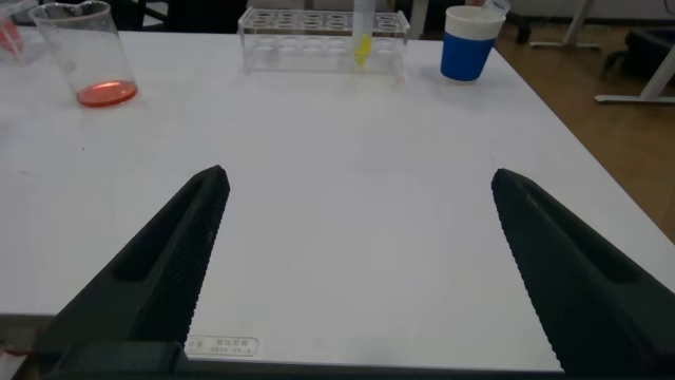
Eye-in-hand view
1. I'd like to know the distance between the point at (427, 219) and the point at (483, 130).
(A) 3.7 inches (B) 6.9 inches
B
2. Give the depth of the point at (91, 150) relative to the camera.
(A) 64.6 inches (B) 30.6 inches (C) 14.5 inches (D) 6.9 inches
C
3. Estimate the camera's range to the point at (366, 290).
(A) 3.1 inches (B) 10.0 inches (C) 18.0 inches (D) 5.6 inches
B
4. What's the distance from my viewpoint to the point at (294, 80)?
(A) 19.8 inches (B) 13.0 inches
A
